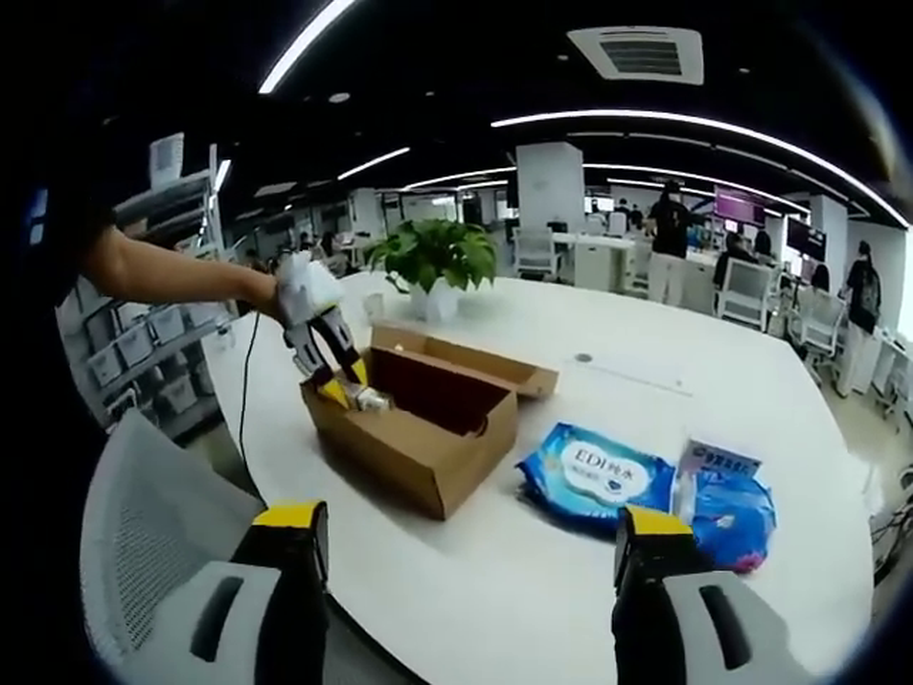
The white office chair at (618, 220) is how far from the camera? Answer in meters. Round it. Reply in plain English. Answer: Depth: 4.49 metres.
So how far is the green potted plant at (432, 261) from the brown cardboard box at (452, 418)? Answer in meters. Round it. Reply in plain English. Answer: Around 0.46 metres, point to point.
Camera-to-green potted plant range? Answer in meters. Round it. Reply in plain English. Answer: Roughly 0.74 metres.
